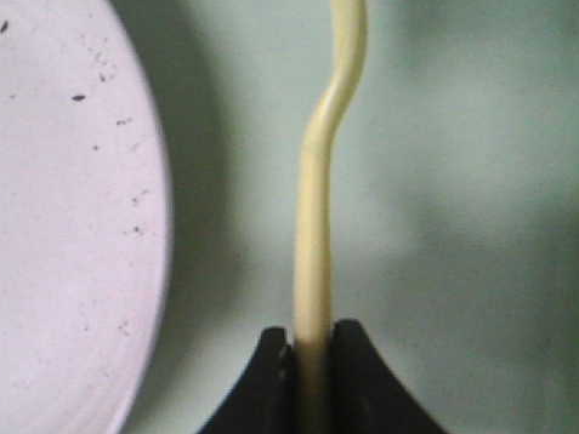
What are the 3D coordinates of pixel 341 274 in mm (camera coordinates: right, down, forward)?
(13, 15, 150)

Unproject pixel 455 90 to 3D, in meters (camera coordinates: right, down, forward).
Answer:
(0.040, -0.031, 0.143)

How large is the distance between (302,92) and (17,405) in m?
0.121

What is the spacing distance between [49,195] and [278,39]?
0.260 ft

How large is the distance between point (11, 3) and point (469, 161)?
13.6 centimetres

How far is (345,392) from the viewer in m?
0.088

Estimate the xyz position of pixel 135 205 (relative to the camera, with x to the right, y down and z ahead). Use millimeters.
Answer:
(-42, -3, 164)

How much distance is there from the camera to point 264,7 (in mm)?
158

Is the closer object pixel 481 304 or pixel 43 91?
pixel 481 304

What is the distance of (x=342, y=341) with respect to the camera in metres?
0.103

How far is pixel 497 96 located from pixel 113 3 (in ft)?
0.356

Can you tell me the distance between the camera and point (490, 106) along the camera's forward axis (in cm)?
14.1

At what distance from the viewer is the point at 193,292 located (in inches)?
6.42

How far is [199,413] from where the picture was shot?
16.3cm

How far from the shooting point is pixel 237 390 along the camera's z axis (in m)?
0.090

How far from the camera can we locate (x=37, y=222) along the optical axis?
0.575 ft

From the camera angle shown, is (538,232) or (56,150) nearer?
(538,232)

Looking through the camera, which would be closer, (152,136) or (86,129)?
(152,136)

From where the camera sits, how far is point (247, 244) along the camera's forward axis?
159 mm

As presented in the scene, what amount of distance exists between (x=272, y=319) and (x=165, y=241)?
0.037m

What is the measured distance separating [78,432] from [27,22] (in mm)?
115
